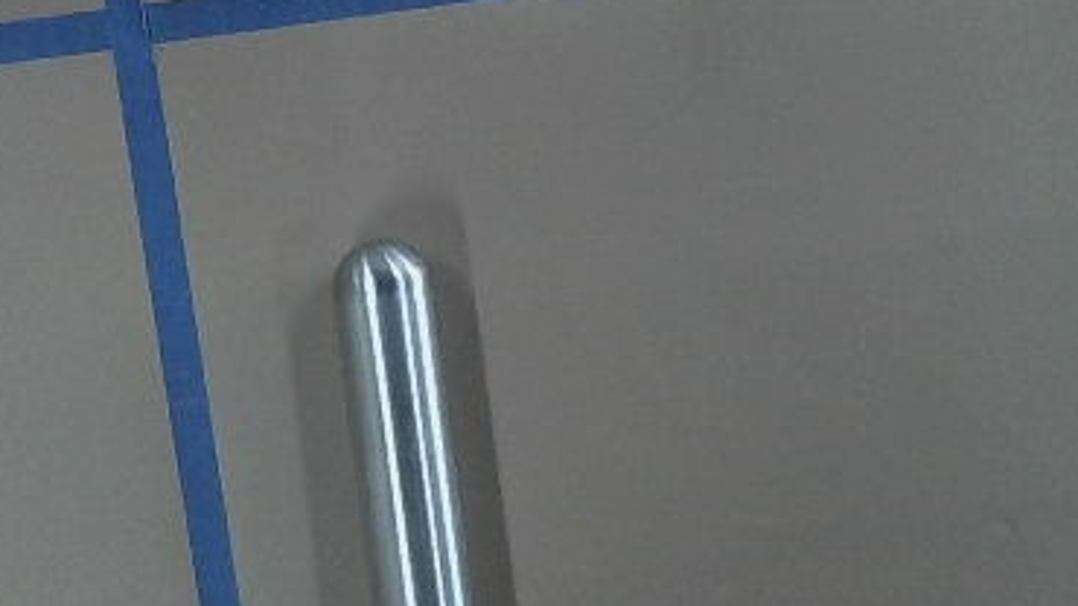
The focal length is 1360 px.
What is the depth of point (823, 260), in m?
0.346
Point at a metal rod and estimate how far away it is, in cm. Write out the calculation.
Position in the image: (388, 342)
Edges: (384, 598), (467, 586)
Span in pixels = sqrt((467 - 384)^2 + (598 - 586)^2) = 84 px
True span ≈ 2.1 cm
Distance = focal length * true span / span in pixels = 1360 * 2.1 / 84 = 34.0 cm
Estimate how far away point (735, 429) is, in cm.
34.6
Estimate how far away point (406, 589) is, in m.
0.333
